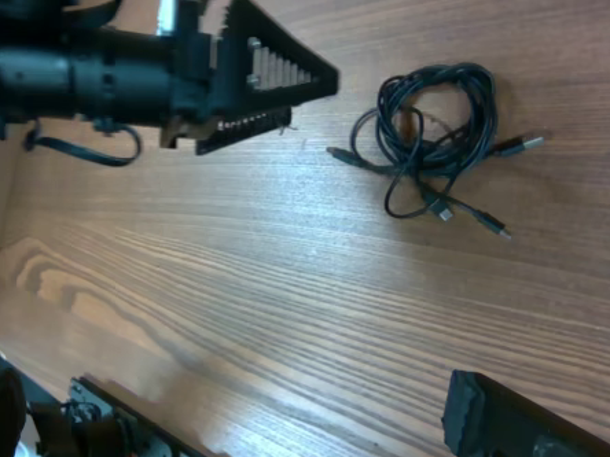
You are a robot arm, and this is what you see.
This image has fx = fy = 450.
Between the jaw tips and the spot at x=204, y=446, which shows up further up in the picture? The jaw tips.
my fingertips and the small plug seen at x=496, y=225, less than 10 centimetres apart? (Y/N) N.
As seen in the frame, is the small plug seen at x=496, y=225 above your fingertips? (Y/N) Y.
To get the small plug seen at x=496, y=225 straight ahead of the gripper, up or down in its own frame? Down.
